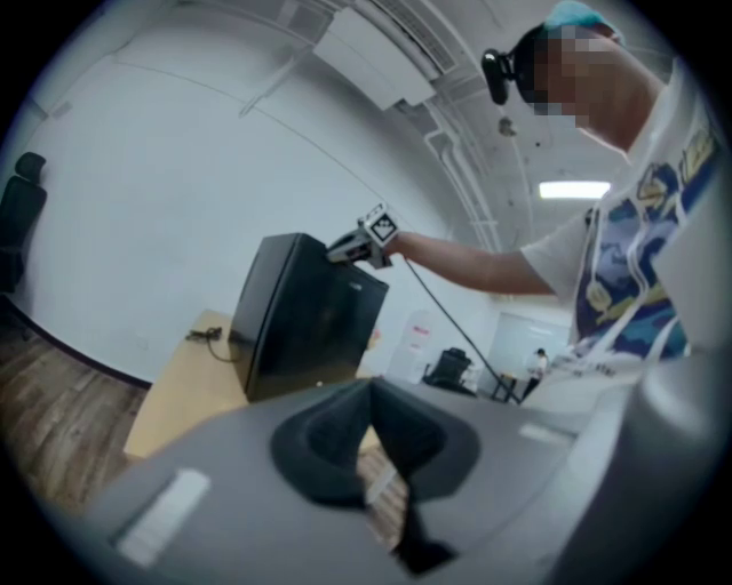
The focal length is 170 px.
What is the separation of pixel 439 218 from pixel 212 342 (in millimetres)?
2622

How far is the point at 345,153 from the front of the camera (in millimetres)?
1269

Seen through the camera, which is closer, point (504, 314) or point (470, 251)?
point (470, 251)

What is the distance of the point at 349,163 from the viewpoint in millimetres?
1307

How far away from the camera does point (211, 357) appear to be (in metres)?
0.46

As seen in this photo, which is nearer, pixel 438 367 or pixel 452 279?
pixel 452 279

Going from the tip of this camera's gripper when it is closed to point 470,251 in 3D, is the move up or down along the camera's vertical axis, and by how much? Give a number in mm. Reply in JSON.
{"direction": "up", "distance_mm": 148}

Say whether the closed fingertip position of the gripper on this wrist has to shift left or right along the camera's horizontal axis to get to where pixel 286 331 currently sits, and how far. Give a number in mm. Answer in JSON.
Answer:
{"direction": "left", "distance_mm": 206}

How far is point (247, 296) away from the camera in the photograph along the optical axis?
51.0 cm

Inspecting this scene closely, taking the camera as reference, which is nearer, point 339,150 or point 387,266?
point 387,266

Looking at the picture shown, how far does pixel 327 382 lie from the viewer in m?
0.53

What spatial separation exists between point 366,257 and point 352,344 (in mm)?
309

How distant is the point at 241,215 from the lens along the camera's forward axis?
0.92 metres

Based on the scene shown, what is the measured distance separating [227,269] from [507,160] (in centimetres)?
327.5

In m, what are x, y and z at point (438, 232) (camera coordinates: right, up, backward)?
(0.977, 0.825, -2.194)

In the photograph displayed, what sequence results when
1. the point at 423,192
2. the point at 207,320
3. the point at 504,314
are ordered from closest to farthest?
the point at 207,320, the point at 423,192, the point at 504,314

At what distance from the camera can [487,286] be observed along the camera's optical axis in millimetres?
355

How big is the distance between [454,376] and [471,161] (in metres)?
2.92

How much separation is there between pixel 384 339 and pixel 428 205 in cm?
174.9

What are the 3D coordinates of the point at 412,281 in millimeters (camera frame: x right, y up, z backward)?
(517, 126, -1939)

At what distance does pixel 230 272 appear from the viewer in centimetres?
93.8

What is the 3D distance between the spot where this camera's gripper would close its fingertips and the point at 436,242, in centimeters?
36.1

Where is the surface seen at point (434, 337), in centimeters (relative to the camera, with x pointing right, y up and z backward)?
(97.5, -66.0, -238.3)

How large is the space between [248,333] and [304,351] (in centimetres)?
16.9

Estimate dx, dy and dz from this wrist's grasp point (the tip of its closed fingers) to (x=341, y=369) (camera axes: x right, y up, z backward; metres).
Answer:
(-0.098, -0.216, -0.458)

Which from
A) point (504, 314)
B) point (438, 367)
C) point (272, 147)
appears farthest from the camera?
point (504, 314)

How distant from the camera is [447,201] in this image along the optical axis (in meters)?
2.27
